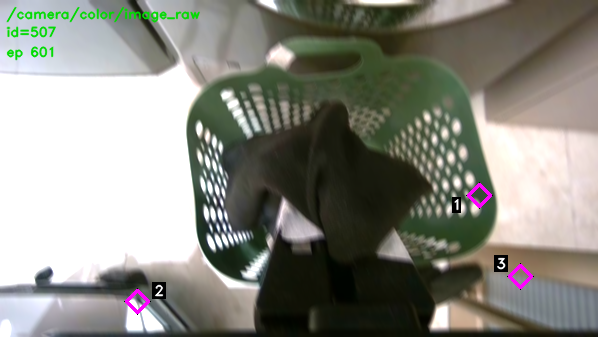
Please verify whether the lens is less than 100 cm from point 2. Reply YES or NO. YES
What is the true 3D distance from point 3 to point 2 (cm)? 56.2 cm
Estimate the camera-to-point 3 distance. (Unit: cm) 46.0 cm
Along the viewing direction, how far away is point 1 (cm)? 40.4 cm
